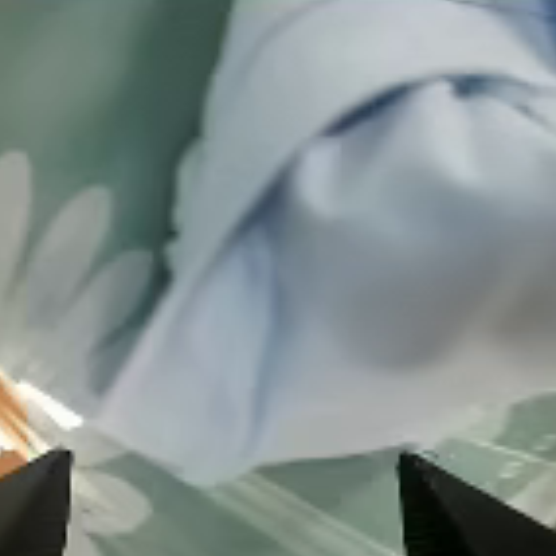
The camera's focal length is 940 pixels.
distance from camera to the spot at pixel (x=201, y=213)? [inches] It's roughly 8.3 in from the lens.
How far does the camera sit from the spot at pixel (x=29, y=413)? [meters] I'd estimate 0.191 m.
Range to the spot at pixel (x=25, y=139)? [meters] Its depth is about 0.174 m.
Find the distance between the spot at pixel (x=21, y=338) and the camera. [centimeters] Roughly 18.4 cm.
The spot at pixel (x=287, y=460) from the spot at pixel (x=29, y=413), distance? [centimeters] It comes to 9.5 cm.
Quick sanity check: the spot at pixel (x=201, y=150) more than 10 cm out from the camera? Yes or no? yes
